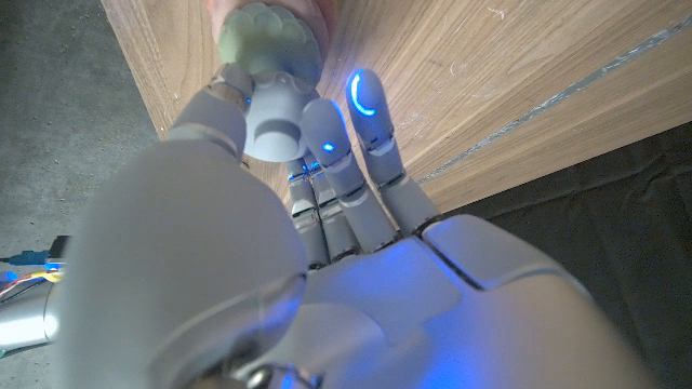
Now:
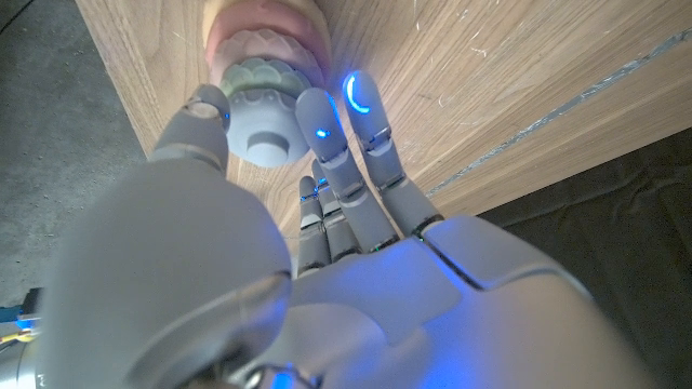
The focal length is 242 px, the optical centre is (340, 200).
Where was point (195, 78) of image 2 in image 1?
[198, 31]
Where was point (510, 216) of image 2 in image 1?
[518, 200]
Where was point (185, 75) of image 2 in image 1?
[188, 27]
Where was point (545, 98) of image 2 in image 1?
[564, 71]
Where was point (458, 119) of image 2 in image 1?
[470, 90]
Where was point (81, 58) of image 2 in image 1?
[87, 23]
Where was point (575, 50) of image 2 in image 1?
[602, 14]
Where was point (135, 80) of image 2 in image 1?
[137, 31]
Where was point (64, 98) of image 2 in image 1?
[71, 64]
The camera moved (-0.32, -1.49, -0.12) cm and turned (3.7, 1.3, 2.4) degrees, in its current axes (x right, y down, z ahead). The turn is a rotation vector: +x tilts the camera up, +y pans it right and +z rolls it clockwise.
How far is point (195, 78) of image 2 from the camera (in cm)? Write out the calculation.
Match in image 1: (198, 31)
Lens distortion: small, but non-square pixels can throw off triangulation
Depth ≈ 21.1 cm
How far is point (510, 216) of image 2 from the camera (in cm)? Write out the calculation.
Match in image 1: (518, 200)
Lens distortion: small
Corrected for the turn = (518, 200) rotated by (-3.7, -1.3, -2.4) degrees = (510, 208)
Disparity in y = 208 − 216 = -8 px, too small to triangulate
Depth ≈ 57.9 cm
